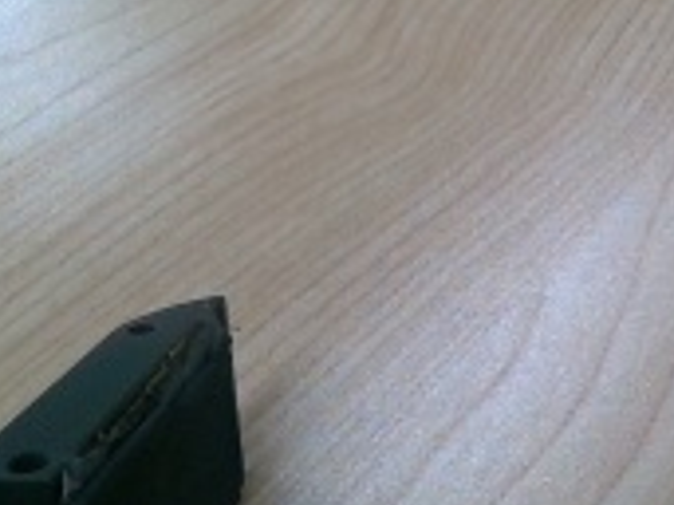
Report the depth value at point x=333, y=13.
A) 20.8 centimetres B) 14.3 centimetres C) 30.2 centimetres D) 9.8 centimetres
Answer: B
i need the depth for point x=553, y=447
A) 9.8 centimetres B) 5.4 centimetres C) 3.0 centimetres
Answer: A
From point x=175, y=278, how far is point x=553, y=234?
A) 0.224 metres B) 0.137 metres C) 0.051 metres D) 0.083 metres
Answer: C
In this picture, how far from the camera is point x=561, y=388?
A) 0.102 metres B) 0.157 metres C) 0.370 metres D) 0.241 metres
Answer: A
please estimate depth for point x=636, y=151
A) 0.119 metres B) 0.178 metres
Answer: A
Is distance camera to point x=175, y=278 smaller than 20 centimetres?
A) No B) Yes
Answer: B
